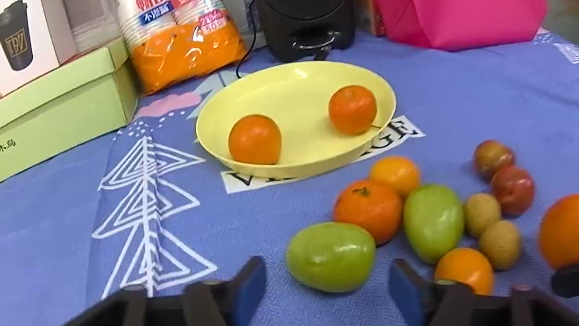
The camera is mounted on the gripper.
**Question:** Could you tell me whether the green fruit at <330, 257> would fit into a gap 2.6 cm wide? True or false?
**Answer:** False.

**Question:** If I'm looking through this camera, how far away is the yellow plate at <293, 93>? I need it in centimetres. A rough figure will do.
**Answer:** 37

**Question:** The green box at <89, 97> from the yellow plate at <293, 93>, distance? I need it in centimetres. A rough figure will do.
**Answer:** 23

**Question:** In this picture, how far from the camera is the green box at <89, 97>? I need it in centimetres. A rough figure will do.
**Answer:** 32

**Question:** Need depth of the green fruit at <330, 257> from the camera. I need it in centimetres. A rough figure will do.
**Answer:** 16

